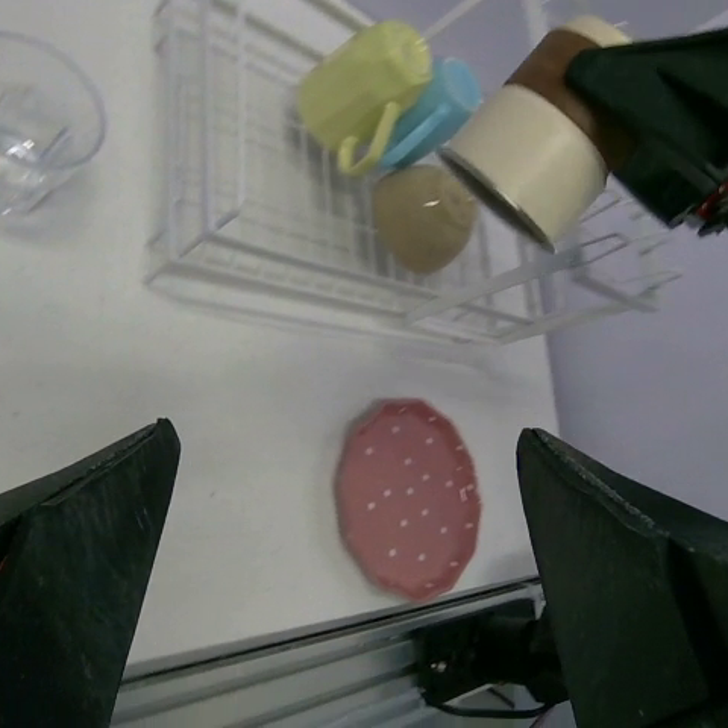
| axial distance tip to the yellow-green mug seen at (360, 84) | 42.9 centimeters. |
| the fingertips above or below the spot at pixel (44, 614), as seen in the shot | Above. |
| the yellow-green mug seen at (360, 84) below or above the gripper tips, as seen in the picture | Above. |
